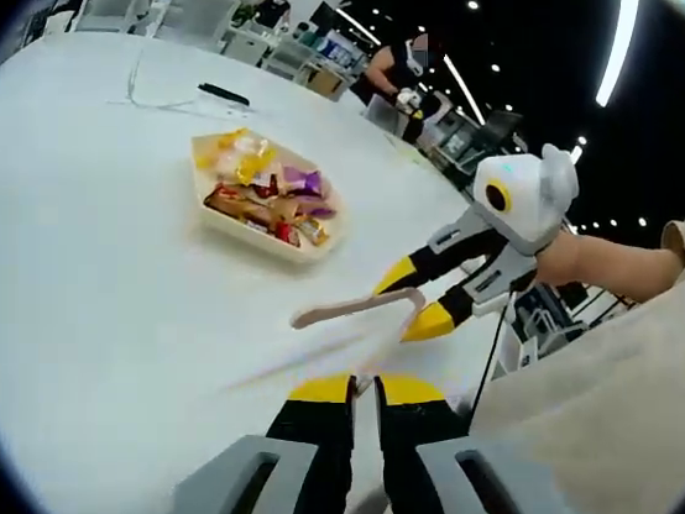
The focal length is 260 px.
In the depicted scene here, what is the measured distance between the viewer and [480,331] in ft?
1.403

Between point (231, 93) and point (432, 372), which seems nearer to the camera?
point (432, 372)

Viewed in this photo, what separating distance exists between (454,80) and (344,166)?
18.388 ft

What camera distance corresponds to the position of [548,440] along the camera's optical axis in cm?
14.0

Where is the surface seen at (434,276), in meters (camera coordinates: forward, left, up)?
(0.232, -0.085, -0.018)

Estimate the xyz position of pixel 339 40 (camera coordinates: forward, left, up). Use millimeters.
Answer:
(4035, 158, 4452)

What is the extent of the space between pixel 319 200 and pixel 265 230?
10.8 centimetres

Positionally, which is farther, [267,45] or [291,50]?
[291,50]

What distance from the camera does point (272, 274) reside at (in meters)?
0.235

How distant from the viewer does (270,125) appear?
1.521ft

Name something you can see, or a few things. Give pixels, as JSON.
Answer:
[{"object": "thin cable", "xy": [157, 103]}, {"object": "round white table", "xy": [95, 269]}]

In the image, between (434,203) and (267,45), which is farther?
(267,45)

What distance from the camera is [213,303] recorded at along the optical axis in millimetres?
180

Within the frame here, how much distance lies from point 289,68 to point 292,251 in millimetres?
3099

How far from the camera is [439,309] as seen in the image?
193 millimetres

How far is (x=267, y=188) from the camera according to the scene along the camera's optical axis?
280 millimetres

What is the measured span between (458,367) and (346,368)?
190mm

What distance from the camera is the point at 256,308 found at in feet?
0.663
